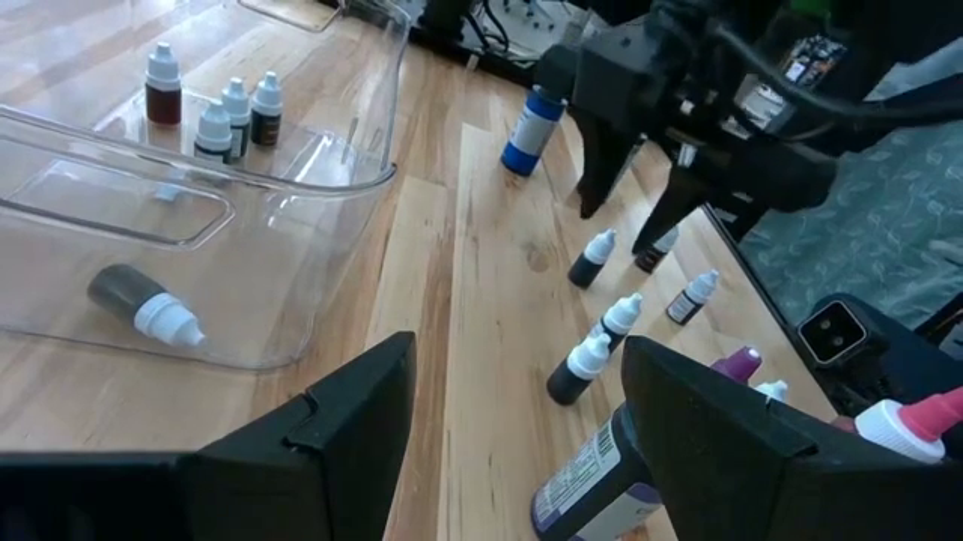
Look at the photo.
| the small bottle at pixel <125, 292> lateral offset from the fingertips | Left 5.9 inches |
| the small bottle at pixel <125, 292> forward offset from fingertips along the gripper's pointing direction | 2.9 inches |
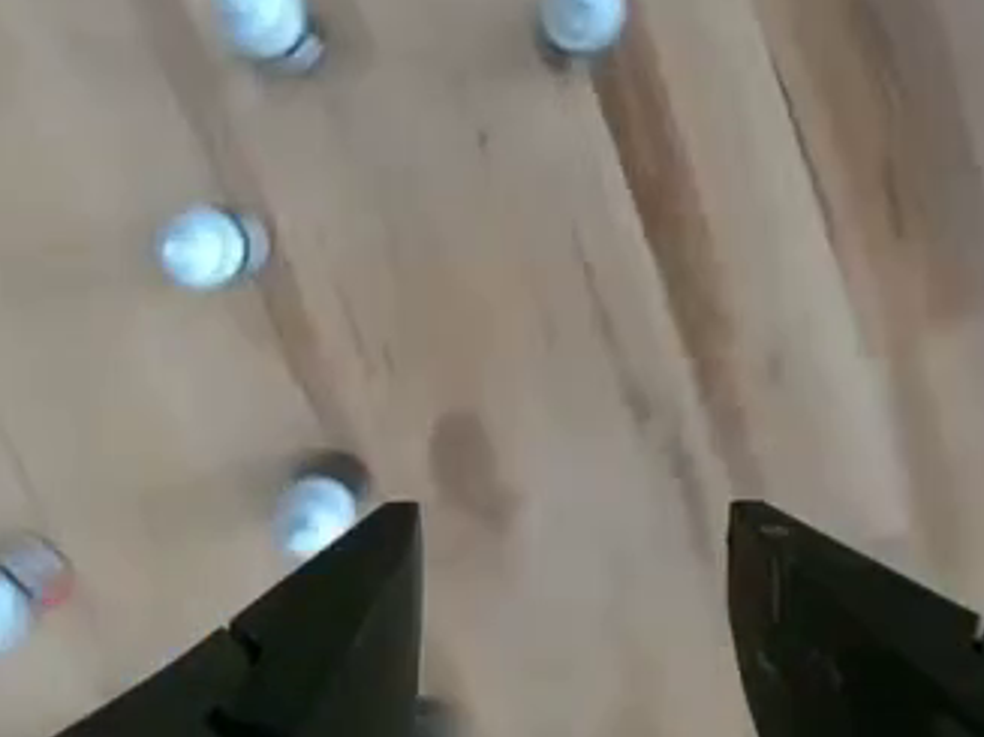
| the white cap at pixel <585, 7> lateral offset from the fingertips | Right 0.3 inches |
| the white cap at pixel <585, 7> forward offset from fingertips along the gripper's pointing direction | 4.7 inches |
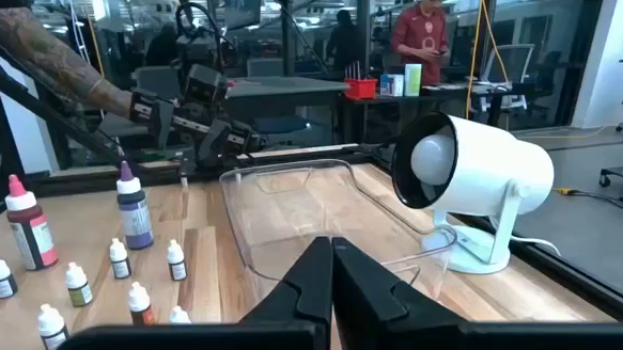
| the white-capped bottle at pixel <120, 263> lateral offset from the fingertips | Left 8.7 inches |
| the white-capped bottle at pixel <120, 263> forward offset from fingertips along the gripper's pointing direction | 9.9 inches |
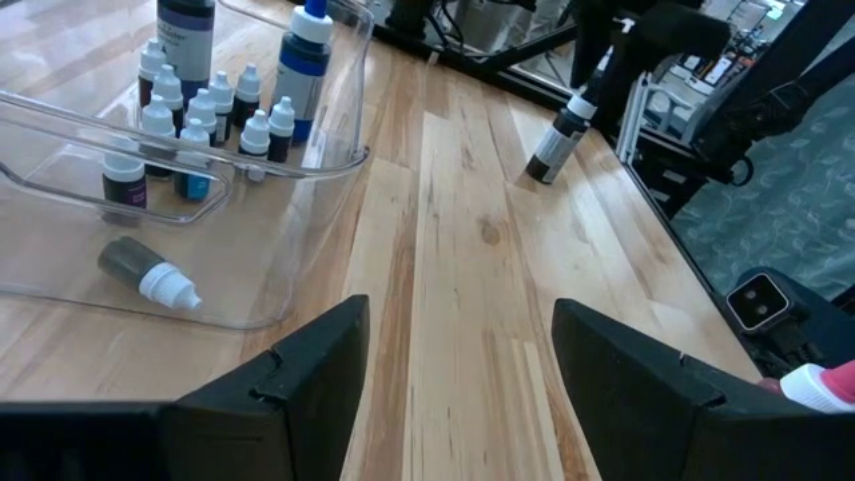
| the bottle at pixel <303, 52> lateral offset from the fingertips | Left 3.9 inches |
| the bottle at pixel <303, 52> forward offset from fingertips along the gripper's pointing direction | 9.1 inches |
